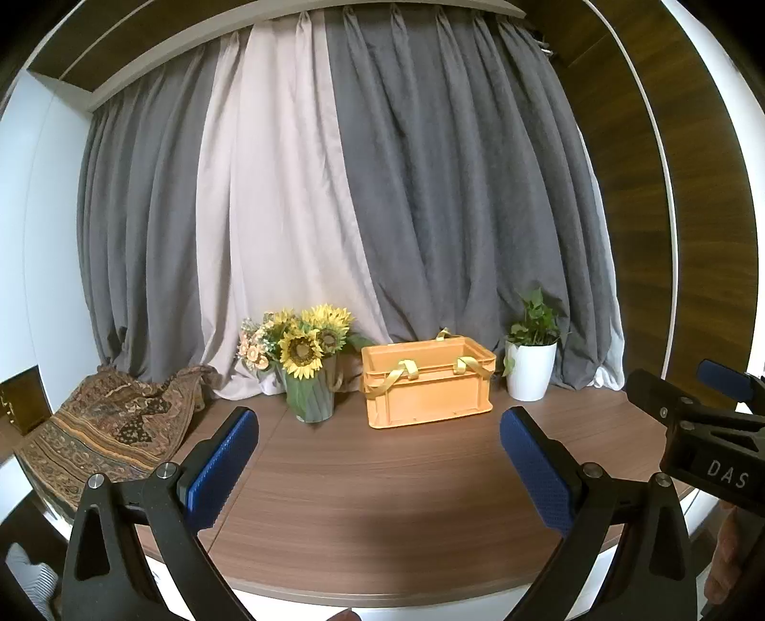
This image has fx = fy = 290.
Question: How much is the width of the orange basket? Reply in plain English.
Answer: Best guess: 28.6 centimetres.

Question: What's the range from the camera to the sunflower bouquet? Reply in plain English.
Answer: Its depth is about 56.7 centimetres.

